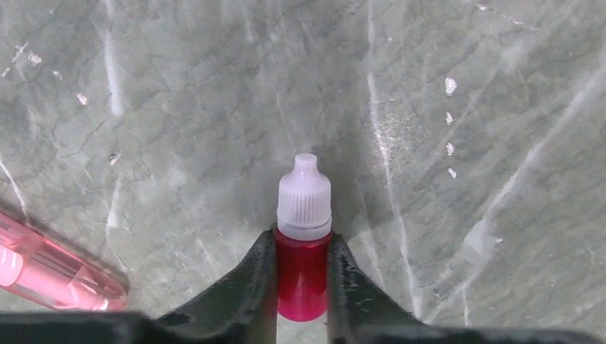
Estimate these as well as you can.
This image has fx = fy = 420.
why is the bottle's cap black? The cap isn't black, it's whitish.
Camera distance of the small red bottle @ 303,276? 13.3 cm
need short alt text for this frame Dropper bottle at a gripper, gray veined surface
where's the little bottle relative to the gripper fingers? The bottle is between the two dark gripper fingers.
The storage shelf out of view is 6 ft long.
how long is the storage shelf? 6 ft
